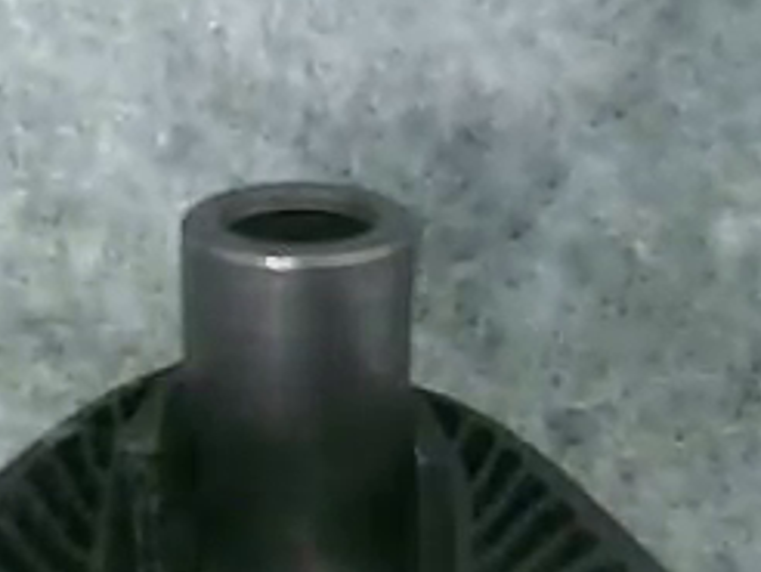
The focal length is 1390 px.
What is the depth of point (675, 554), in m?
0.143
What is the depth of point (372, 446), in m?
0.113
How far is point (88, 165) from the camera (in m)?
0.134
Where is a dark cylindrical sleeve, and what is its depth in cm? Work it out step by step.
Location: (295, 323)
Edge pixels: (177, 422), (412, 422)
Size in pixels = 412 - 177 = 235 px
Actual size ≈ 1.9 cm
Depth = focal length × actual size / size in pixels = 1390 × 1.9 / 235 = 11.2 cm
